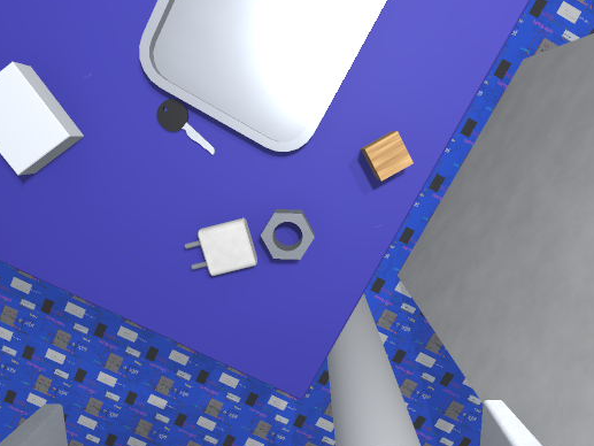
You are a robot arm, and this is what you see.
<question>Fingertips to the box at <22, 118>: how far, in centimeters? Answer in JSON.</question>
<answer>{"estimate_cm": 34.1}</answer>
<question>Of the tray at <262, 41> and the cube at <387, 155>, which is nearer to your fingertips? Answer in JSON.</question>
<answer>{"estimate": "cube"}</answer>
<question>Looking at the image, how far left or right of the fingertips is the charger at <225, 247>, in centimeters? Answer in JSON. Use signs: + is right.</question>
<answer>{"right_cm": -5.9}</answer>
<question>Is the tool tip left of the key at <179, 121>? Answer in JSON.</question>
<answer>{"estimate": false}</answer>
<question>If the end effector should aim straight at the spot at pixel <240, 6>, what in-plane move is needed, in centimeters? Answer in JSON. Positive means right and up.</question>
<answer>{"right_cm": -4.3, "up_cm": 18.3}</answer>
<question>The spot at pixel <200, 185>: lateral and vertical shift needed to align the TCP, in centimeters? Answer in JSON. Use signs: + is right and up.</question>
<answer>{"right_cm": -8.2, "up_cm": 4.5}</answer>
<question>Are my fingertips within 36 cm of the nut at <287, 250>? Answer in JSON.</question>
<answer>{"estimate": true}</answer>
